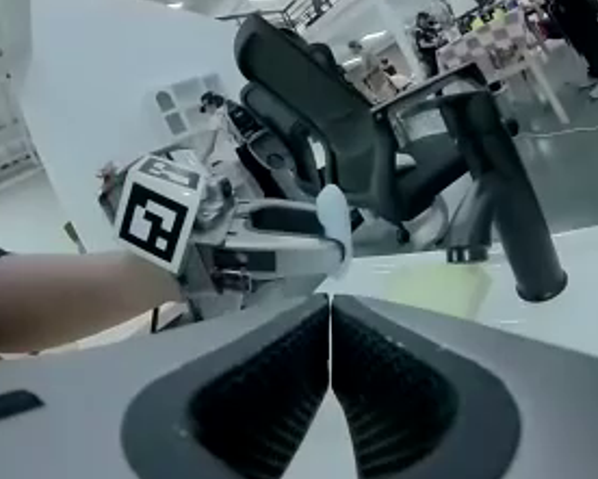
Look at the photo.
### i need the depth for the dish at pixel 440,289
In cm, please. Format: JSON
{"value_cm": 34.6}

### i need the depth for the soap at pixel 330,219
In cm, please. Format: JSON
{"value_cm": 28.9}

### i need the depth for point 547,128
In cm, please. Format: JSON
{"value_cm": 171.9}

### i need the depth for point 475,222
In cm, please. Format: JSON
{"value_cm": 18.3}

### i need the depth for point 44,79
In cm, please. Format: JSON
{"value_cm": 229.8}

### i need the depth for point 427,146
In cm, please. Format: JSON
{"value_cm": 104.5}

